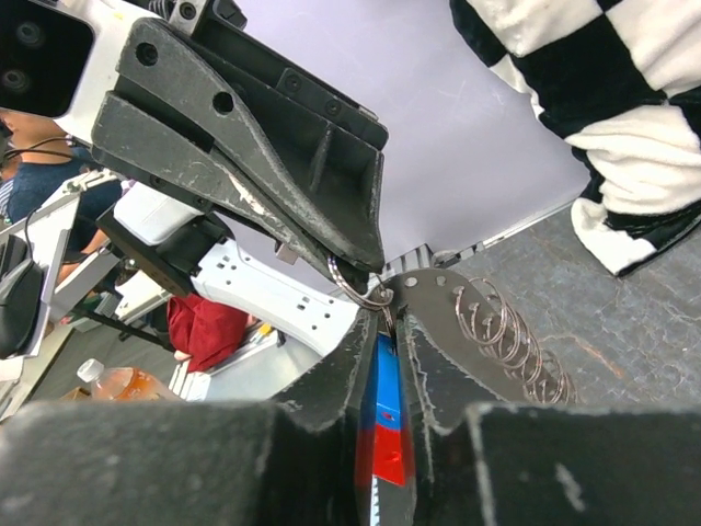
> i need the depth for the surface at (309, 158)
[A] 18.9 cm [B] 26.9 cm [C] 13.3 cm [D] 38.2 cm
[A]
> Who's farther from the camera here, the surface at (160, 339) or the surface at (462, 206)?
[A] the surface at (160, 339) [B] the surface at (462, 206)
[A]
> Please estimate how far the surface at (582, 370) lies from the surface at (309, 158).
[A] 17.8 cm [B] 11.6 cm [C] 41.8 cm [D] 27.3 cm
[C]
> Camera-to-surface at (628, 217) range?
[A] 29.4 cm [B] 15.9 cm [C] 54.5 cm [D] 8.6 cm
[C]
